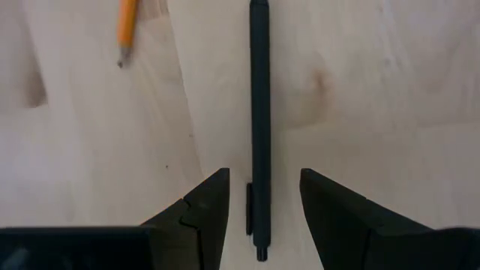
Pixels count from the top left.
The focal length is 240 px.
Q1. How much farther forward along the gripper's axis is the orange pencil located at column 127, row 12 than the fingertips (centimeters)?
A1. About 5.7 centimeters.

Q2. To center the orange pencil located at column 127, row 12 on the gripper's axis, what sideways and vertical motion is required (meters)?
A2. It's 0.075 meters to the left and 0.074 meters up in the gripper's frame.

